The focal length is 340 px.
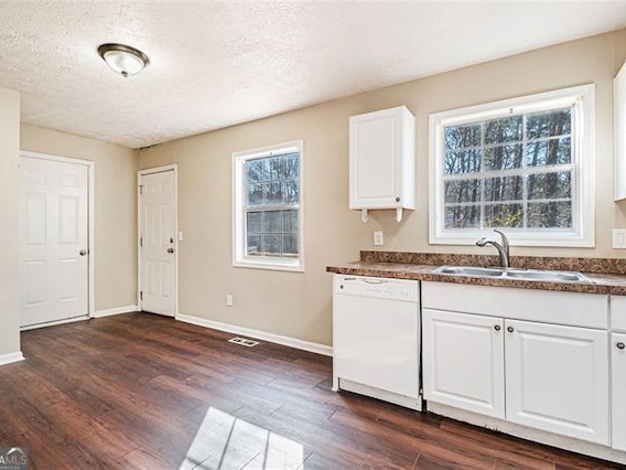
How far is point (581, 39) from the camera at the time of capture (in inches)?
86.8

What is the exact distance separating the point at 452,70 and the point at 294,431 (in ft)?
9.17

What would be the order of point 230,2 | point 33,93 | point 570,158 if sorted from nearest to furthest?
point 230,2, point 570,158, point 33,93

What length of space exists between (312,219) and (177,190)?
7.24ft

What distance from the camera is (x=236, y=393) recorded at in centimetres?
245

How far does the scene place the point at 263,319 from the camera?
12.1 feet

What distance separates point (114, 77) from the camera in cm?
277

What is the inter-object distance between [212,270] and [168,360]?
4.27ft

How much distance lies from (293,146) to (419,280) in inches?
78.5

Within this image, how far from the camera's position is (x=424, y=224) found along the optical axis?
2.73 meters

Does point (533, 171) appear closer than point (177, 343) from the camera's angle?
Yes

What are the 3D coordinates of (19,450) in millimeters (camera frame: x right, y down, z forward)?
(-1586, 1163, 1804)

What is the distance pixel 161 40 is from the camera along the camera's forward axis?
223 cm

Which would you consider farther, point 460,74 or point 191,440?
point 460,74

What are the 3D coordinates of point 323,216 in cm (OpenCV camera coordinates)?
(10, -18, 328)

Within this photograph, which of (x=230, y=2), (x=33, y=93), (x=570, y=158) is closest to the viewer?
(x=230, y=2)

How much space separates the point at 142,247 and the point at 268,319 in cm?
255

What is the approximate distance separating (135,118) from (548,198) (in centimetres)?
403

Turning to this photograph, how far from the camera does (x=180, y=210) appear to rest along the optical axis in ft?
14.7

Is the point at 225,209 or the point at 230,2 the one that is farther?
the point at 225,209

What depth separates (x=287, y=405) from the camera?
2.28 m

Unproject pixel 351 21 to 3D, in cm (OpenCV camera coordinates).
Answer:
(23, -130, 204)

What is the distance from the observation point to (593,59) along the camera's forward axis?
7.15 ft
